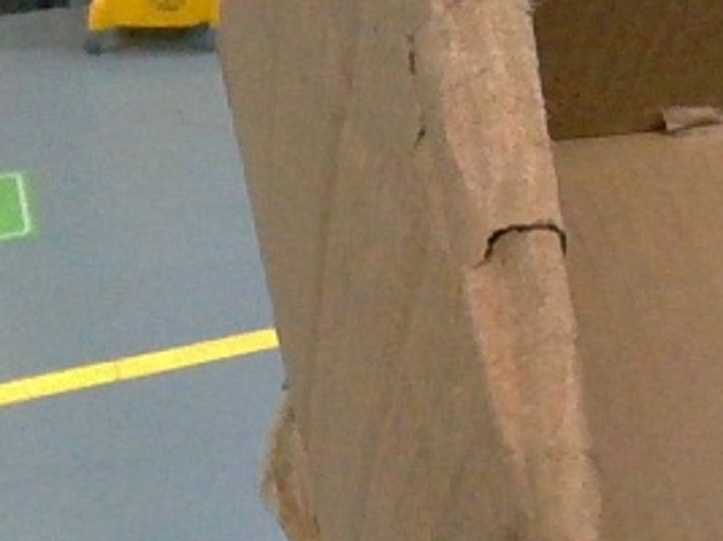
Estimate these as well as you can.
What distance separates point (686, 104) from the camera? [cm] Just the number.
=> 34.2
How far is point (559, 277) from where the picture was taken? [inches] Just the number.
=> 3.3
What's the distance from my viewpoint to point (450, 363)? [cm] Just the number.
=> 8.8
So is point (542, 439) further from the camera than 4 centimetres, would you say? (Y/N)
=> Y
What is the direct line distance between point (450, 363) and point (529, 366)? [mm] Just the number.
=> 12
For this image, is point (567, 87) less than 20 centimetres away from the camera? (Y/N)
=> N
